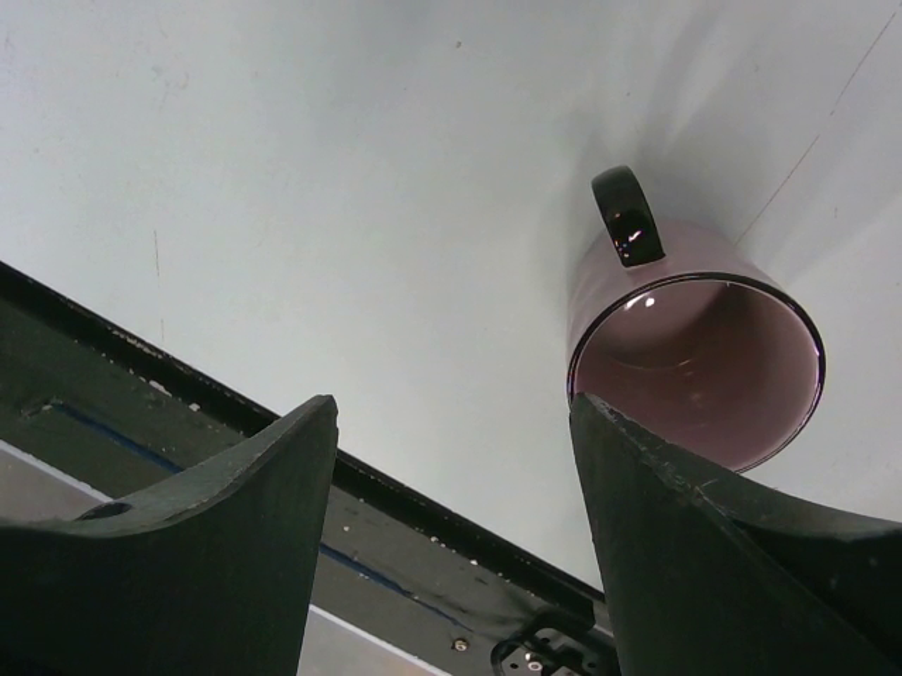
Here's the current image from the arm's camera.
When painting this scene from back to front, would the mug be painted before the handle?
yes

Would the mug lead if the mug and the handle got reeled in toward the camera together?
no

